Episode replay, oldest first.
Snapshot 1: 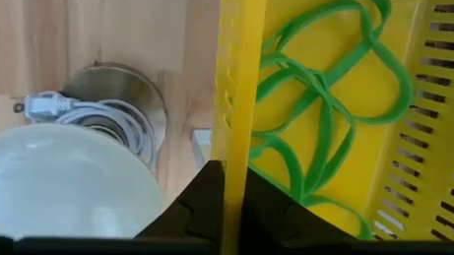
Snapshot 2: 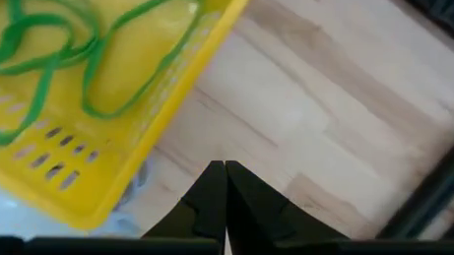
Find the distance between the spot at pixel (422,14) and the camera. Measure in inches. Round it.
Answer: 12
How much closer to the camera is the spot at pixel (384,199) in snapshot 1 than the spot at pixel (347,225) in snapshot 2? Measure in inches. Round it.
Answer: 4
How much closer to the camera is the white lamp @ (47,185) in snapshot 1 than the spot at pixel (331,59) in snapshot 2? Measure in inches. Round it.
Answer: 8
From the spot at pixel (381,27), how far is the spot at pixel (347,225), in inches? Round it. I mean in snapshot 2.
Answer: 8
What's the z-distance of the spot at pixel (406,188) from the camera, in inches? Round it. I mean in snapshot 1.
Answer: 9
